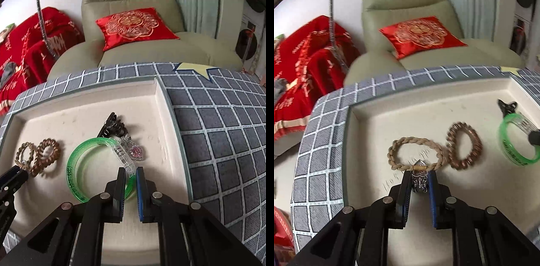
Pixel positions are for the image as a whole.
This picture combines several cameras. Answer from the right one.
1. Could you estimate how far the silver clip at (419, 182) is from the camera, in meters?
0.12 meters from the camera.
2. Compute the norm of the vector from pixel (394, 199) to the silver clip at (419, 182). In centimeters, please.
About 4 centimeters, straight-line.
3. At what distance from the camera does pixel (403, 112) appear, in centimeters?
Looks like 19 centimeters.
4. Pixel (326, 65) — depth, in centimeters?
That's 51 centimeters.
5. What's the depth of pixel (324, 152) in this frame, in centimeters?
17 centimeters or so.
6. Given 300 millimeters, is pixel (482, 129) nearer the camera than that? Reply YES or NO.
YES
